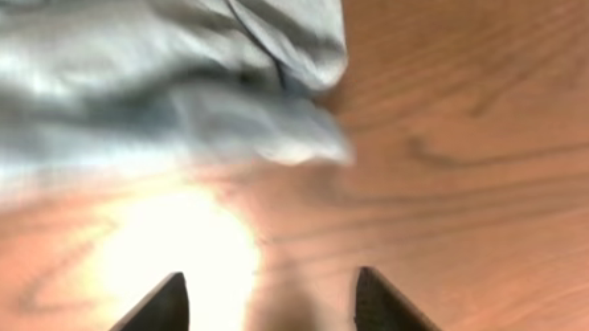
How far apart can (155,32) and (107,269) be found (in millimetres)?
175

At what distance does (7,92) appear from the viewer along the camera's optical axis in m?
0.265

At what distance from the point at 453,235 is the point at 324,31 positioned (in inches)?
7.37

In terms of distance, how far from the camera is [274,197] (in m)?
0.315

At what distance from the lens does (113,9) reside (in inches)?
10.28

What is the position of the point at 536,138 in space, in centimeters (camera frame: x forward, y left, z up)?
(33.4, -18.3, 2.1)

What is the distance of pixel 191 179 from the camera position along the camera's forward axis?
302 millimetres

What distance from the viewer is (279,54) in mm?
280

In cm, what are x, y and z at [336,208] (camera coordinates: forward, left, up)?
(32.5, -3.1, -3.2)

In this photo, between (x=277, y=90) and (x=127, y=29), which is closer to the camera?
(x=127, y=29)

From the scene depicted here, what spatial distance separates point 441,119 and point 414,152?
3.0 centimetres

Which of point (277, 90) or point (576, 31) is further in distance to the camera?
point (576, 31)

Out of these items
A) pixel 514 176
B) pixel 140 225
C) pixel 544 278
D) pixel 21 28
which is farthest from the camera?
pixel 544 278

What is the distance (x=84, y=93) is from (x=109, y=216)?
8.9 cm

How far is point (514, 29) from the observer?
12.13 inches

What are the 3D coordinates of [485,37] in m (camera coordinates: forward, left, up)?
(0.306, -0.134, 0.090)

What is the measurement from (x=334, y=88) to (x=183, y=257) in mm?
165

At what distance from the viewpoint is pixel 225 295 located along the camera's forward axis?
1.086ft

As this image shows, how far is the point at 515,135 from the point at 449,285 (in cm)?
12.9

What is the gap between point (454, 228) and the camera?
34.4 cm

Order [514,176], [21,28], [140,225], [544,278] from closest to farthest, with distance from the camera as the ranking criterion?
1. [21,28]
2. [140,225]
3. [514,176]
4. [544,278]

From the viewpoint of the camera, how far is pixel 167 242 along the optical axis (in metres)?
0.312

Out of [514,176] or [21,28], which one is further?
[514,176]
